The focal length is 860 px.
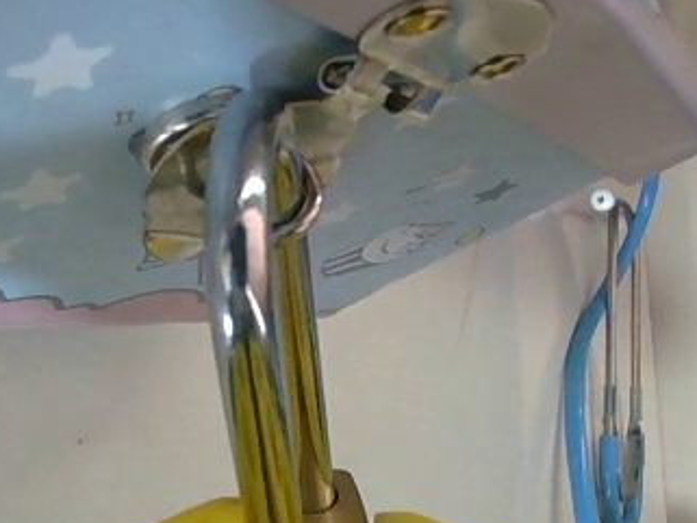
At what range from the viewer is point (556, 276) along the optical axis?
416 millimetres

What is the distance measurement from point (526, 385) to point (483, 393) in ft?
0.162

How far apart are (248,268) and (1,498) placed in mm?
100

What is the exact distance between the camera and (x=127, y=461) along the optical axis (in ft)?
0.542

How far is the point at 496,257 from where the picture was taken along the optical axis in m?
0.347

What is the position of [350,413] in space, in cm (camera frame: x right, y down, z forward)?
(0.0, 4.2, 23.9)

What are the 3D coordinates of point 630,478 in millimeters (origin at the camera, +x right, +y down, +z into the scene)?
(150, 115, 465)

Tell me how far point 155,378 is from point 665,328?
55.9cm

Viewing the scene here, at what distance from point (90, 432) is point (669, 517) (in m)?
0.575

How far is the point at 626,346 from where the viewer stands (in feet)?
1.604

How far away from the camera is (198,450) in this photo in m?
0.184

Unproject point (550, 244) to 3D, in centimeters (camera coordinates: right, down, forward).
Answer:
(9.6, -0.9, 41.2)

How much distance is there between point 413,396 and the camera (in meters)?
0.273

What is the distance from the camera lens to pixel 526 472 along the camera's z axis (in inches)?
13.83

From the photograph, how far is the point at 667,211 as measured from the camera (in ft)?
2.210

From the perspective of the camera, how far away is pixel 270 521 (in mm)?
68
